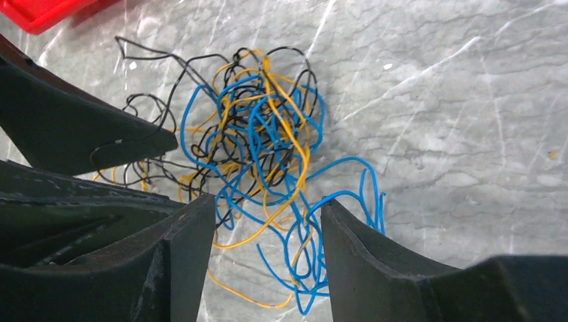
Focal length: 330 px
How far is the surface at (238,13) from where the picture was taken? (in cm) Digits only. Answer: 22
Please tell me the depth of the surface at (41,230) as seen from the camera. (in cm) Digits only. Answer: 12
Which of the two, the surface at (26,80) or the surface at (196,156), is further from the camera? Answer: surface at (196,156)
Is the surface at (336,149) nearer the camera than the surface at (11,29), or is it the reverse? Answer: surface at (336,149)
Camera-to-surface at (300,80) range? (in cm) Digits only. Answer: 21
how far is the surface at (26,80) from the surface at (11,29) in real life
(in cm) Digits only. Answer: 26
